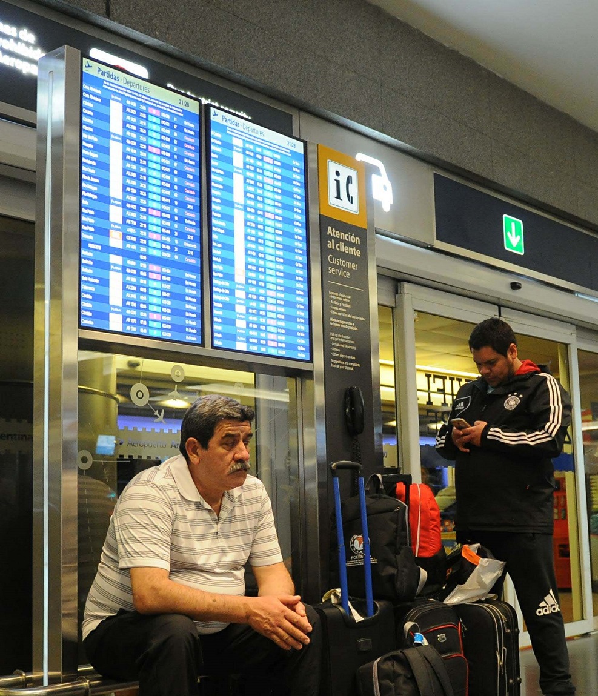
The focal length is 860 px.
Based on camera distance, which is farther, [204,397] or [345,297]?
[345,297]

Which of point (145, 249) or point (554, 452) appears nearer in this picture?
point (145, 249)

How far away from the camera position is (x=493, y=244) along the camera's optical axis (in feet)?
18.9

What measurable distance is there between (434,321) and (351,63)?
1715 millimetres

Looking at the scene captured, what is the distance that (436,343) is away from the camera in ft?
18.3

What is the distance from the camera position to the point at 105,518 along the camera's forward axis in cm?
289

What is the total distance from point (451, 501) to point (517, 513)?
1873mm

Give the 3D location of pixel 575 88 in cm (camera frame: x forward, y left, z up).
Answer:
(617, -198, 185)

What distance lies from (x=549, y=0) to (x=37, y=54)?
3.19 metres

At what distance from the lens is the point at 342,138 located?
470 centimetres

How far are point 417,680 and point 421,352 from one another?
2940 mm

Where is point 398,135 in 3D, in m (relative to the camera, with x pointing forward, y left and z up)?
(5.04, -0.58, 1.24)

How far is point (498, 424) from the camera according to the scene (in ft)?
12.2

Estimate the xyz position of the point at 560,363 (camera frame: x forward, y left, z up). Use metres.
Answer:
(6.77, -2.05, -0.12)

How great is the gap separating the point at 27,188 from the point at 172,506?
61.8 inches

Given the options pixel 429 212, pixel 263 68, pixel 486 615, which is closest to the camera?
pixel 486 615

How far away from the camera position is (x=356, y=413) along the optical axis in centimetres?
360

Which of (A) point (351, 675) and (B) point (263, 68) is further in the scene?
(B) point (263, 68)

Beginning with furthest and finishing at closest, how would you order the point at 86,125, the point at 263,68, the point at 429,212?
the point at 429,212 > the point at 263,68 > the point at 86,125

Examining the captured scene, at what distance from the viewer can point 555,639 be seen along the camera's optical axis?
11.6ft

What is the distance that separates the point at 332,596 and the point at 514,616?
0.85 metres

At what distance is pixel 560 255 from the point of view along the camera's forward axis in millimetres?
6492

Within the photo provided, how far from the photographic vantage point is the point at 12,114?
3158mm
